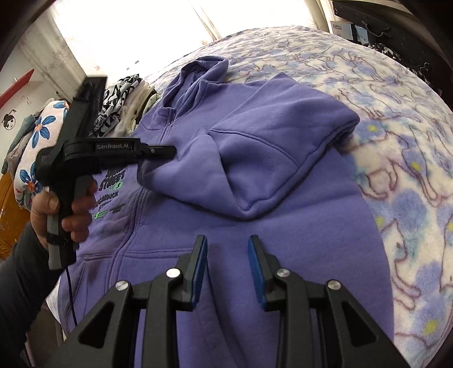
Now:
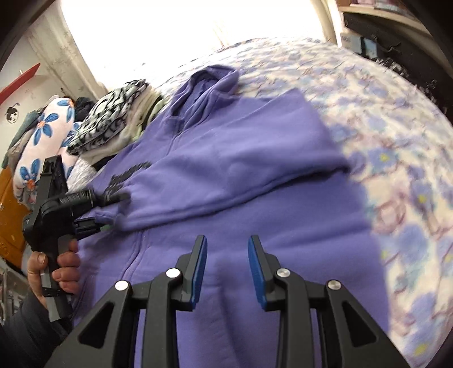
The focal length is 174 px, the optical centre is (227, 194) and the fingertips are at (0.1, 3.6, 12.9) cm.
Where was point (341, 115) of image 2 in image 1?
[328, 92]
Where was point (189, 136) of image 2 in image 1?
[181, 124]
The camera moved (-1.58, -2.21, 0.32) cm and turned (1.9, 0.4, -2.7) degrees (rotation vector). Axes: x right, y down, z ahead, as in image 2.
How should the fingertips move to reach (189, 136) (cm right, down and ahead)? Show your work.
Same point in image 1: (181, 124)
Lens distortion: small
Without the rotation = (181, 124) rotated by (-1.9, -0.4, 2.7) degrees = (183, 128)
Disparity in y = 128 - 136 = -8 px, too small to triangulate
Depth by eye ≈ 31.9 cm
Right of the camera ≈ -7.3 cm
Down from the camera ≈ -11.4 cm
Offset = (right, down, depth) - fingertips = (-7.3, -11.4, 31.9) - (0.1, 3.6, 12.9) = (-7.4, -15.0, 19.0) cm
Between the fingers? no
